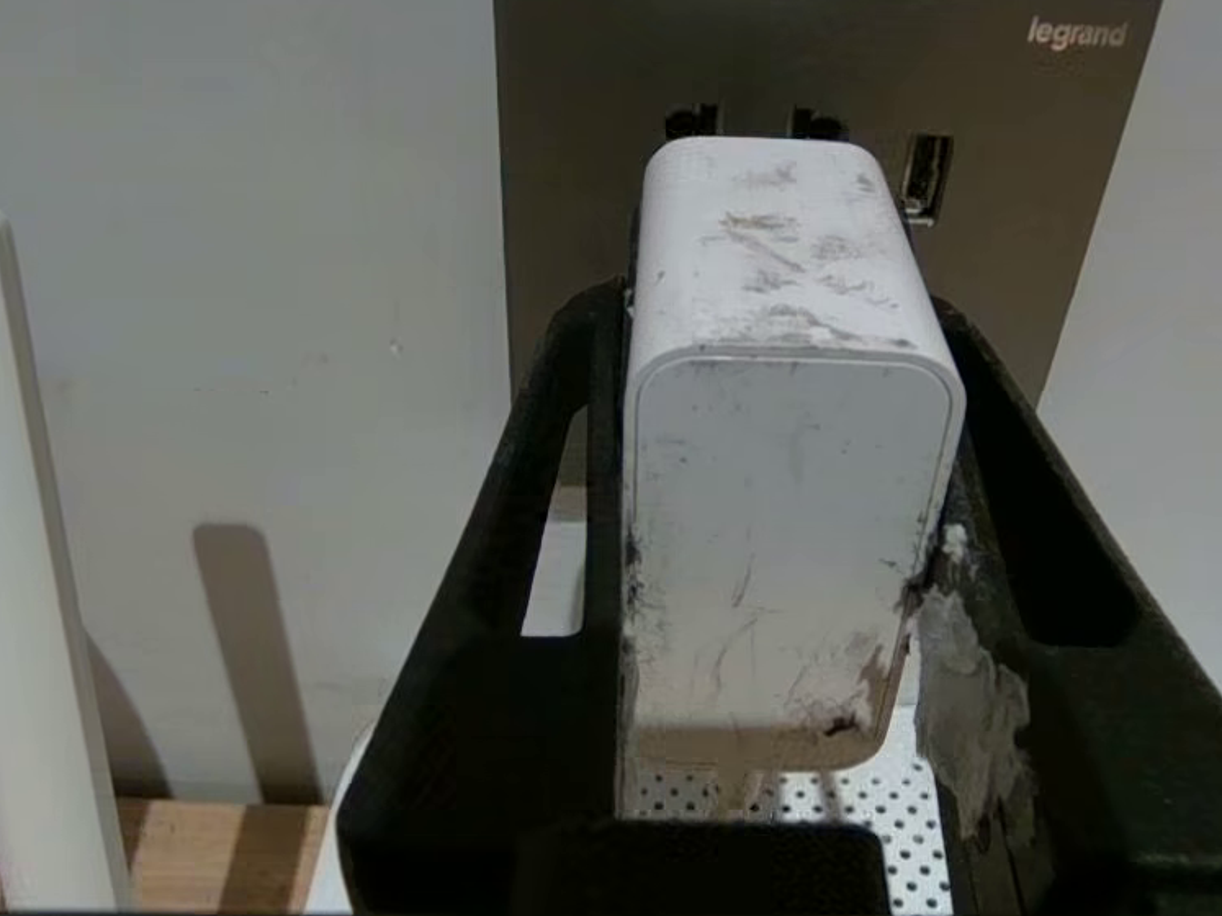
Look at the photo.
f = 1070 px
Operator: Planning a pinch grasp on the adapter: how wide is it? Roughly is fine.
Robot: 31 mm
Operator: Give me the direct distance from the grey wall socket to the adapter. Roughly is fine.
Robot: 66 mm
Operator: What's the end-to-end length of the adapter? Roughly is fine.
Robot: 72 mm
